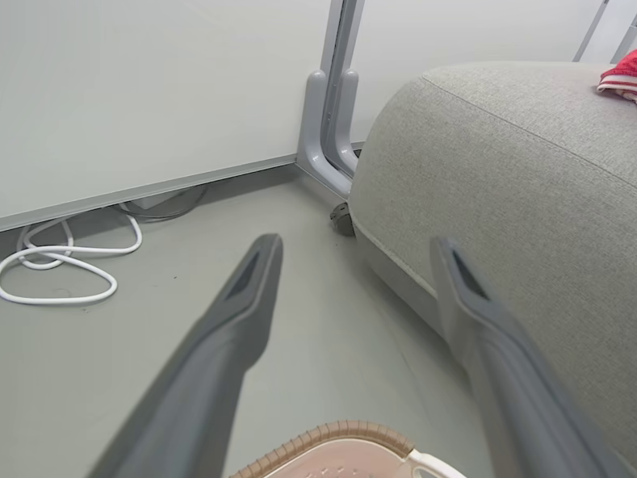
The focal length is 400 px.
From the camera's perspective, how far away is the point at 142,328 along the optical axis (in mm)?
519

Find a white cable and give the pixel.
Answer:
(64,273)

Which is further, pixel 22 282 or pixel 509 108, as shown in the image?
pixel 22 282

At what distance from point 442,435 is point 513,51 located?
0.995 meters

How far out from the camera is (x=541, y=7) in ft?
3.072

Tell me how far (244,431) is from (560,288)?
1.149 ft

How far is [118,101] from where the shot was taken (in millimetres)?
516

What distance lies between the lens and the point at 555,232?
0.320m

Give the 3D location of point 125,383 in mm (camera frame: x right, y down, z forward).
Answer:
(-210, 159, 464)

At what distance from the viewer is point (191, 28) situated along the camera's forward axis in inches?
20.08

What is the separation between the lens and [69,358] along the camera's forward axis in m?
0.477

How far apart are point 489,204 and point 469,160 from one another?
0.050 meters

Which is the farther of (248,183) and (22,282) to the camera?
(248,183)

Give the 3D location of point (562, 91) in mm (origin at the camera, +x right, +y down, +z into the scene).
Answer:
(262, -159, 383)

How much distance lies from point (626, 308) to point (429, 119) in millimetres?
259

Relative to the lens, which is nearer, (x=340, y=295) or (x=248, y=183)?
(x=340, y=295)

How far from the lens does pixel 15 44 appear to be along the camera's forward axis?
1.377ft

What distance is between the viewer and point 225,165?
26.66 inches
